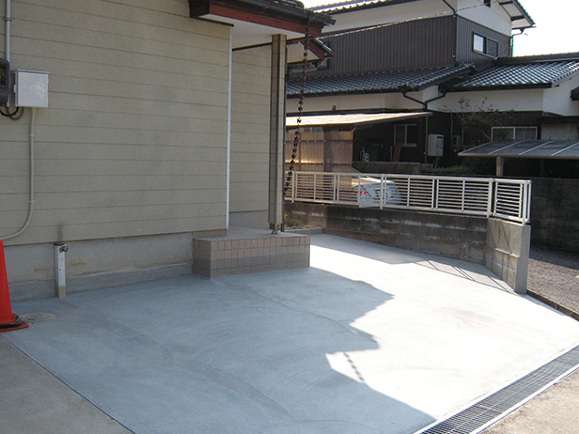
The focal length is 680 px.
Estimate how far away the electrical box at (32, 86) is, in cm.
594.3
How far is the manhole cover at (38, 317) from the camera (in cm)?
562.9
